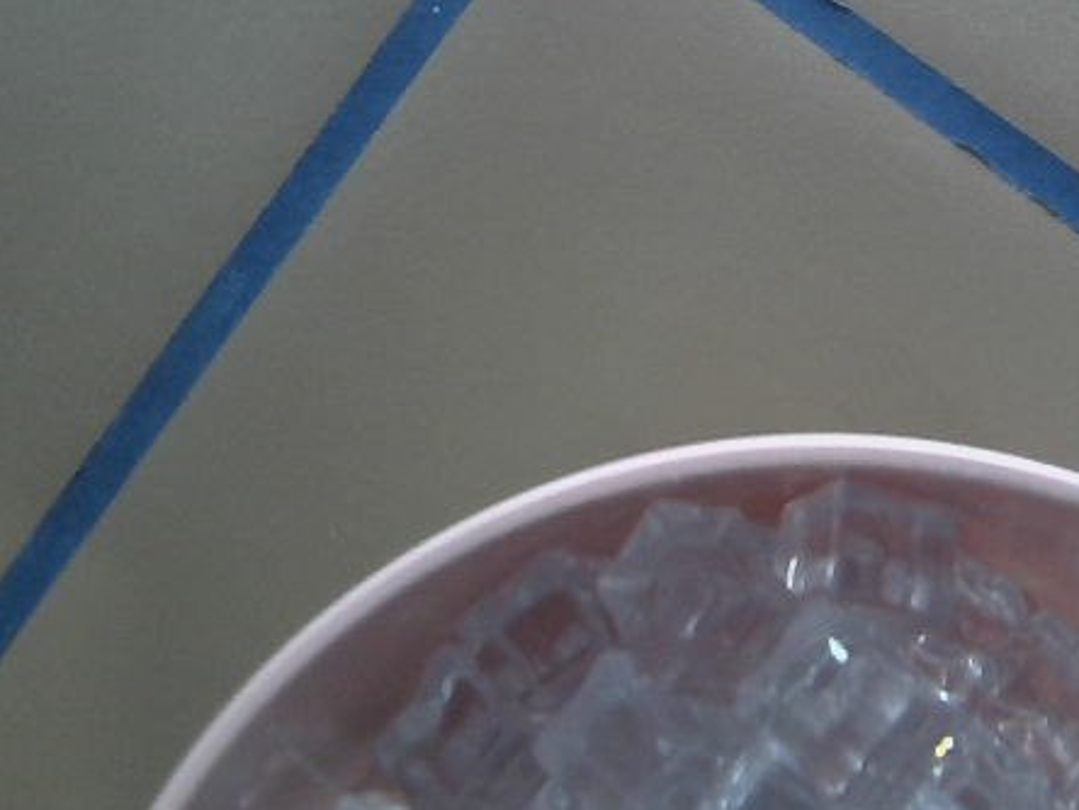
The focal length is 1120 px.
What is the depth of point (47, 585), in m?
0.24
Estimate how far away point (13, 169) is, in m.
0.25
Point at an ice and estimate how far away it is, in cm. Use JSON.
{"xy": [856, 543], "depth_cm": 18.0}
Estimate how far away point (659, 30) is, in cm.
23.8
